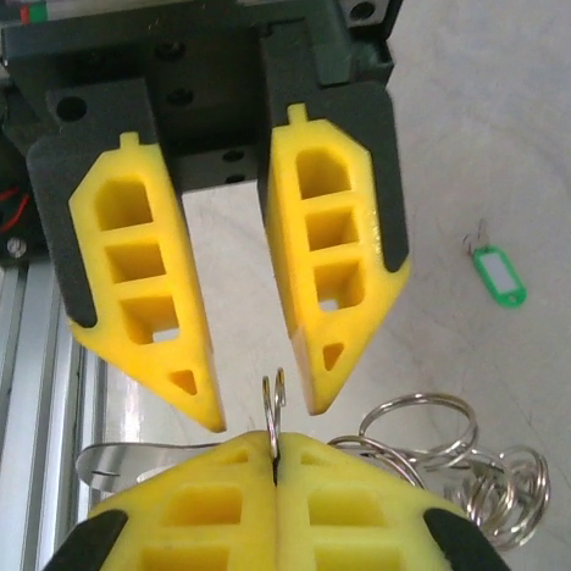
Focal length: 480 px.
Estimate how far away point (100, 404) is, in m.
0.31
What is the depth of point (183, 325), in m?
0.10
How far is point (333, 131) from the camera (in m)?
0.10
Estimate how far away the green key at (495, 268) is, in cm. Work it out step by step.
Real size: about 6.0 cm
Edge pixels: (476, 235), (517, 307)
Size in pixels = sqrt((517 - 476)^2 + (307 - 235)^2) = 83 px
Depth = focal length * real size / size in pixels = 480 * 6.0 / 83 = 34.7 cm
